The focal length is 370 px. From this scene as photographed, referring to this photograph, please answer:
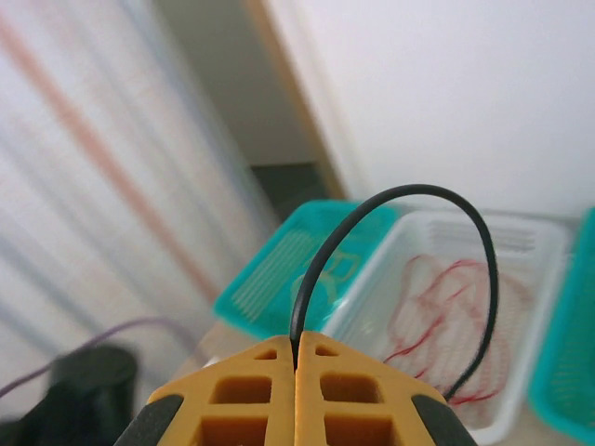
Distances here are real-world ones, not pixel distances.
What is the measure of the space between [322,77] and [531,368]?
23.11 inches

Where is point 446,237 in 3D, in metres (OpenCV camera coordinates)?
(0.276, 0.030, 0.665)

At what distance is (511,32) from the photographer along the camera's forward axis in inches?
19.17

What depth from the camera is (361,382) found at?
72mm

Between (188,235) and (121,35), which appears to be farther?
(188,235)

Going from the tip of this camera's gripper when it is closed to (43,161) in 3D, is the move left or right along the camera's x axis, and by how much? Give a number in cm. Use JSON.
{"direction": "left", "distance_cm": 44.7}

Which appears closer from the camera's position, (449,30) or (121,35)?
(449,30)

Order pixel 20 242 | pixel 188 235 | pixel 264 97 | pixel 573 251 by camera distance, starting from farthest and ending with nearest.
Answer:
pixel 264 97 → pixel 188 235 → pixel 20 242 → pixel 573 251

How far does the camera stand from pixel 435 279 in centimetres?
67.2

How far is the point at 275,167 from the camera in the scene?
3.42 metres

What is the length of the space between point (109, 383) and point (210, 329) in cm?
57.8

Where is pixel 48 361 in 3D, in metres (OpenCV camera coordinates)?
(-0.451, 0.258, 0.664)

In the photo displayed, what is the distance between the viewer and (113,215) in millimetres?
737

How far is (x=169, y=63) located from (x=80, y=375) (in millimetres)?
684

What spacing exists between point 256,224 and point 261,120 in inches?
80.54

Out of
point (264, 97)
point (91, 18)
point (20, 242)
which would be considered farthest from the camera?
point (264, 97)

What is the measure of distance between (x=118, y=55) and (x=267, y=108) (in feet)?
6.93

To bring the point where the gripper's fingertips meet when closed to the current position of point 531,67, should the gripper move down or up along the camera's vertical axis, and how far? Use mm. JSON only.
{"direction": "up", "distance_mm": 246}

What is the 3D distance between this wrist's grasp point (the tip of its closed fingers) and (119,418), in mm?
267

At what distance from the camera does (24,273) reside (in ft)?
2.07

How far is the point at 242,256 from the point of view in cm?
98.9

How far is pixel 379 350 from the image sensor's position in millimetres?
605

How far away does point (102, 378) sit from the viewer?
0.29 m

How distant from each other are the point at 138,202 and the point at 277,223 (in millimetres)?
391

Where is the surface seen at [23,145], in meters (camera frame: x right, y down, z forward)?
(-0.464, -0.129, 0.620)

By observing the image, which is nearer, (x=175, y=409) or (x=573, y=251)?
(x=175, y=409)

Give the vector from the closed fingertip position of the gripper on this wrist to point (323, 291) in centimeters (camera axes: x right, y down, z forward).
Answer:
(6.0, 11.4, 67.6)
